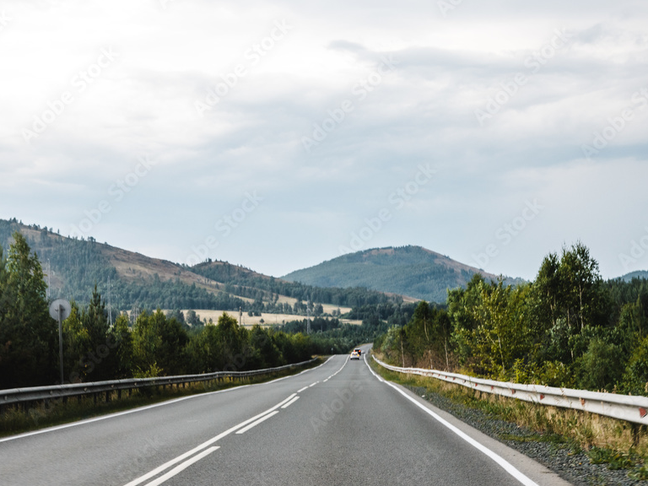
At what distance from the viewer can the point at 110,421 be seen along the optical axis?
13.5 meters

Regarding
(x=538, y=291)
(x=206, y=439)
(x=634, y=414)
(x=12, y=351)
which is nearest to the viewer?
(x=634, y=414)

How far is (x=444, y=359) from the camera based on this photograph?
68532mm

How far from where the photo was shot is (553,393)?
37.1ft

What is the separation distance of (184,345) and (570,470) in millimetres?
52596

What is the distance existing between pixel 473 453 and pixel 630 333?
78.0 meters

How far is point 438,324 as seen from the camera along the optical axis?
262 feet

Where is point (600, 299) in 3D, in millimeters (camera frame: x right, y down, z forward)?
(31542, 6517, 74570)

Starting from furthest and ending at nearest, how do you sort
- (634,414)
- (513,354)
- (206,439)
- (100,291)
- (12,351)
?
1. (100,291)
2. (513,354)
3. (12,351)
4. (206,439)
5. (634,414)

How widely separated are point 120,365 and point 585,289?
5843 cm

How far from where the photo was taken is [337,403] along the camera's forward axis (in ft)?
59.2

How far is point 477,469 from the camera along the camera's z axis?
753 centimetres

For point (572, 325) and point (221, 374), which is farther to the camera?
point (572, 325)

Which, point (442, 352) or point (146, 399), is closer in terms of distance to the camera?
point (146, 399)

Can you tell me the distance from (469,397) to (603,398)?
1066 cm

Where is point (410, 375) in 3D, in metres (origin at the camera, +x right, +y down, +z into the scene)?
(5.54, 8.57, 41.41)

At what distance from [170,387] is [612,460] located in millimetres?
21119

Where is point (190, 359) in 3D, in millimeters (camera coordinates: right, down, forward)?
(-12298, 10740, 57981)

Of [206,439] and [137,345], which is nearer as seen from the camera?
[206,439]

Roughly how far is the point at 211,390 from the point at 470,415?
1707 cm

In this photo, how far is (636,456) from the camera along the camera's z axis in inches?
310

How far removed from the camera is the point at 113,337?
109ft

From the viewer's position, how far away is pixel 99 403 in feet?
58.5
